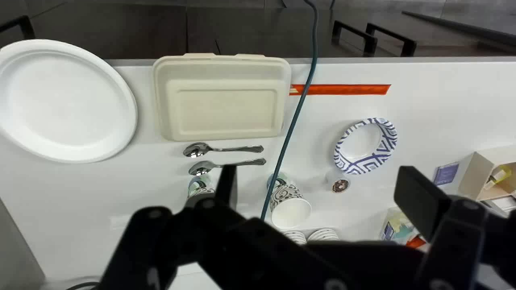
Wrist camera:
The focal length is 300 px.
**Question:** Hey, how wide's the beige container? (in inches)
**Answer:** approx. 5.6 inches

**Question:** Given the patterned bowl and the white plate, return the one farther from the camera.
**Answer:** the patterned bowl

**Question:** Tell me the actual length of the beige container. (in inches)
**Answer:** approx. 8.5 inches

**Question:** From this vantage point, how far off is the beige container? (in inches)
**Answer:** approx. 18.6 inches

